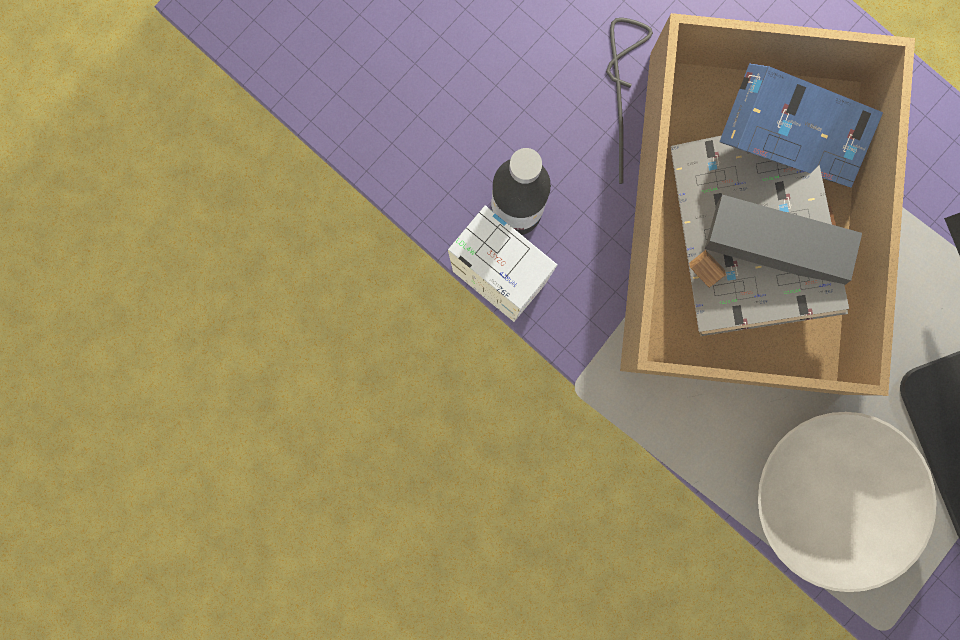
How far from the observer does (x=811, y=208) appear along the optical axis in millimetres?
1010

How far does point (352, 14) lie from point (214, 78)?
921mm

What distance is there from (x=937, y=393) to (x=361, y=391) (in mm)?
1122

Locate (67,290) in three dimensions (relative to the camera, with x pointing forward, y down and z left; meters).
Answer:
(1.903, -0.060, 0.843)

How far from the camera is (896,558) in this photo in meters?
1.029

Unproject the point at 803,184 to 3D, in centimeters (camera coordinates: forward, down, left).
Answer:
(102.0, -14.9, -35.5)

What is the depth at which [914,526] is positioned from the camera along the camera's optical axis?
103.3 cm

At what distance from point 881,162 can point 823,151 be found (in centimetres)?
6.4

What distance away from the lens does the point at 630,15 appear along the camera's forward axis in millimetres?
1114

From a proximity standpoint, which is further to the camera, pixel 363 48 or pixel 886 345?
pixel 363 48

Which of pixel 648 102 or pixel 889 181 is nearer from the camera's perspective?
pixel 889 181

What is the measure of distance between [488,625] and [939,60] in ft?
4.869

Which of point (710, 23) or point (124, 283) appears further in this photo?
point (124, 283)

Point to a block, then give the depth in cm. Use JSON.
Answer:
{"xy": [707, 268], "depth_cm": 99.9}

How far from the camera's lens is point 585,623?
1.854 metres

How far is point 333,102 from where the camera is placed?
1.107 metres

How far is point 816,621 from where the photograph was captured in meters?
1.854

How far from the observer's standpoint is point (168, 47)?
6.360ft
